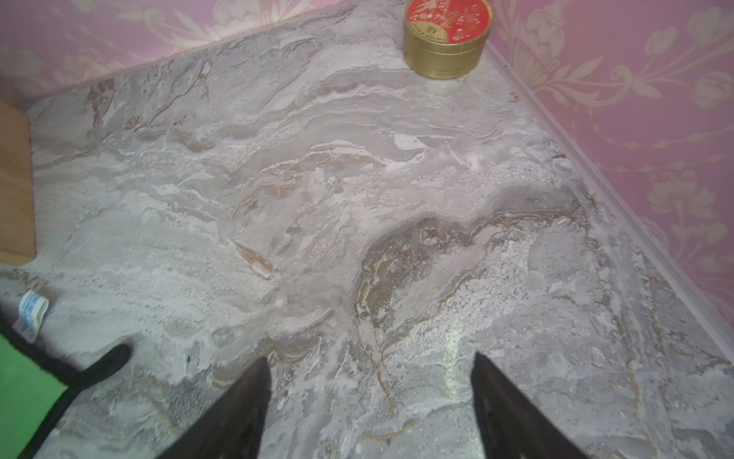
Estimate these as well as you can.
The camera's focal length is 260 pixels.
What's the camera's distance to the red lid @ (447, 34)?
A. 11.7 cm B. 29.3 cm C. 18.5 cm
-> B. 29.3 cm
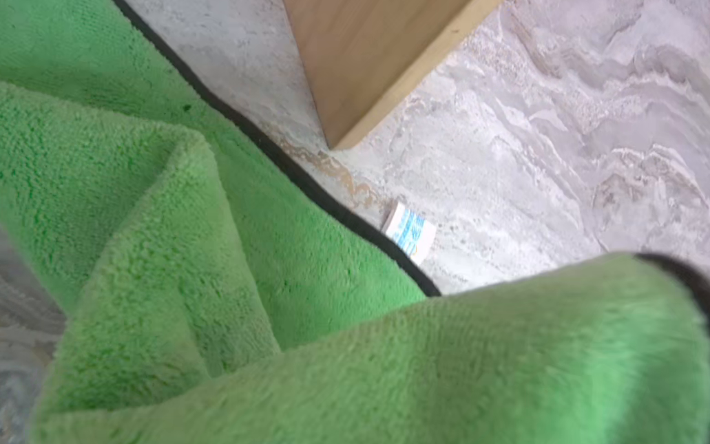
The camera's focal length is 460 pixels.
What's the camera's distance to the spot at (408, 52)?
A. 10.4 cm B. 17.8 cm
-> B. 17.8 cm
